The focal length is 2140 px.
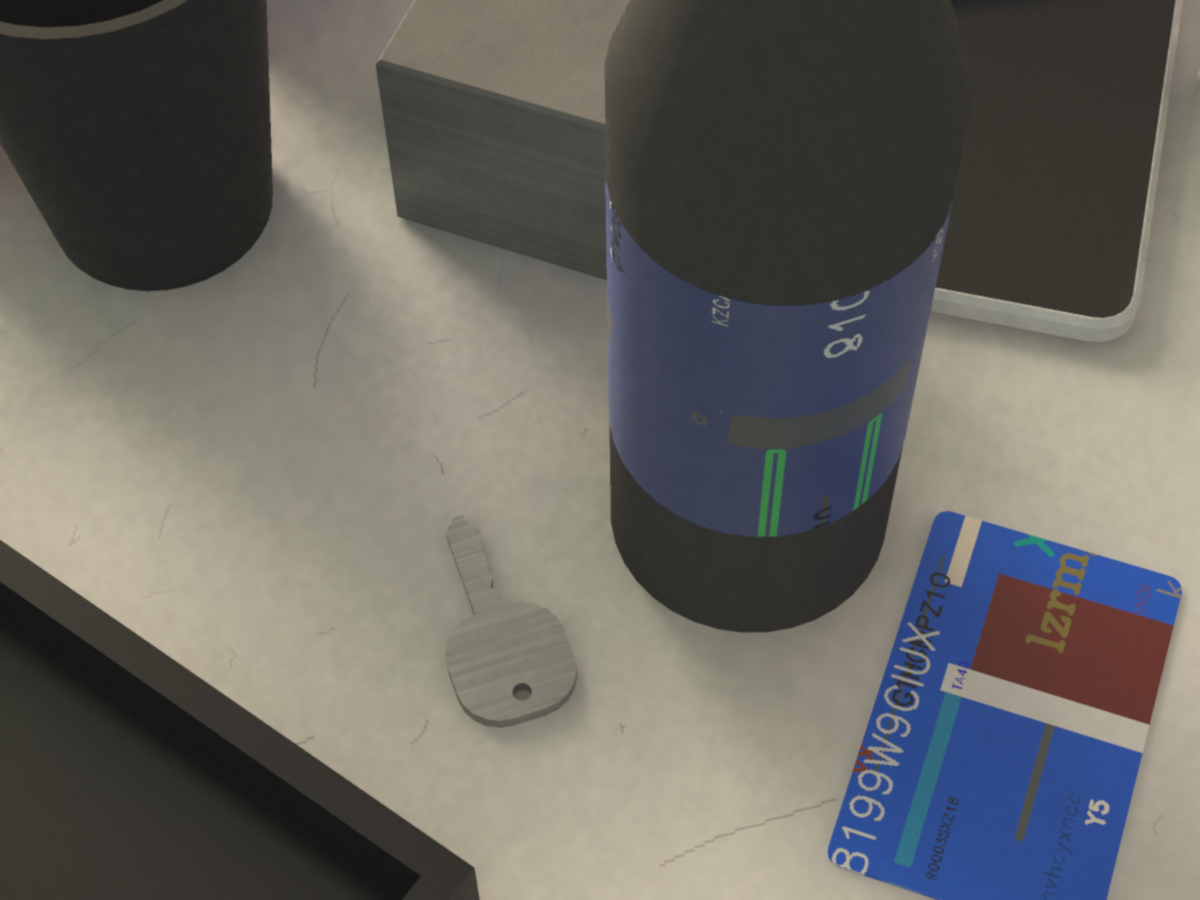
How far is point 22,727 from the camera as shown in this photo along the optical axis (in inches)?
17.15

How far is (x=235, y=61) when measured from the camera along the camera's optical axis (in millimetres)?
447

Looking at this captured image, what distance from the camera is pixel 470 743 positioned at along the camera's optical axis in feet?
1.430

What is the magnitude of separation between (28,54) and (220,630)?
12.4 centimetres

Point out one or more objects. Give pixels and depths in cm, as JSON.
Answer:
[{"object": "key", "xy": [503, 646], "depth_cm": 44.4}]

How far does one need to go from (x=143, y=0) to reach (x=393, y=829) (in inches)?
8.24

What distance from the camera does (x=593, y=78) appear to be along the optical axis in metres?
0.461

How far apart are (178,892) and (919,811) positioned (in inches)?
5.77

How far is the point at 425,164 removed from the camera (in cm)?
48.8

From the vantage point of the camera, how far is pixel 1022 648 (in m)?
0.445

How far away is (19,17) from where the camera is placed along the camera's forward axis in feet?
1.576

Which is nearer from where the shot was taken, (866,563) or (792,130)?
(792,130)

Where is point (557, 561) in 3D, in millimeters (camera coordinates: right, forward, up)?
(-9, 459, -24)

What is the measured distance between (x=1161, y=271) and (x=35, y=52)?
0.843ft

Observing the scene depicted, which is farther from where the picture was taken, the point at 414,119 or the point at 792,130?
the point at 414,119

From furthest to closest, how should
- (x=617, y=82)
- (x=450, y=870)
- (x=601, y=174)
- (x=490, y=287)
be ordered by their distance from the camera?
1. (x=490, y=287)
2. (x=601, y=174)
3. (x=450, y=870)
4. (x=617, y=82)

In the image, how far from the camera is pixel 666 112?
1.088ft

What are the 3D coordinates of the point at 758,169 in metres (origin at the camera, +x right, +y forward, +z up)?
(0.024, 0.328, 0.043)
